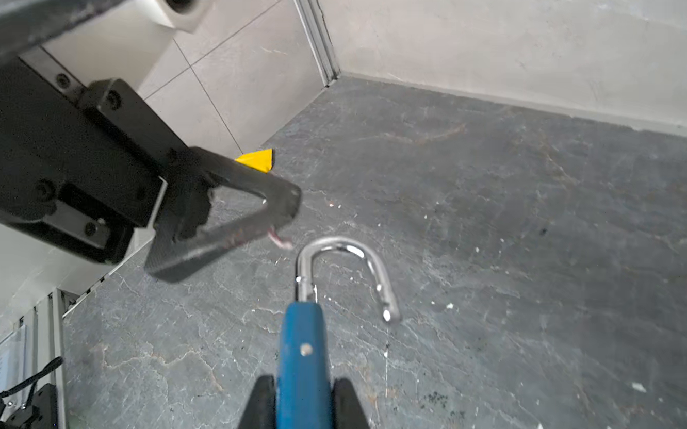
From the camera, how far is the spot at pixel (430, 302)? From where the picture was taken, the spot at pixel (430, 302) is about 14.7 in away.
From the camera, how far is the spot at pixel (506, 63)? From where the picture was taken, the spot at pixel (506, 63) is about 20.7 in away.
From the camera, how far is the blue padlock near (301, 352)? From where the picture was taken, the blue padlock near (301, 352) is about 3.3 in away.
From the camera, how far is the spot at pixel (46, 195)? From where the picture was taken, the spot at pixel (46, 195) is about 4.3 in away.
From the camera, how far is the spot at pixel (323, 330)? From where the picture was taken, the spot at pixel (323, 330) is about 3.7 in away.
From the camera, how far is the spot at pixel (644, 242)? From where the picture was taken, the spot at pixel (644, 242) is about 13.8 in away.
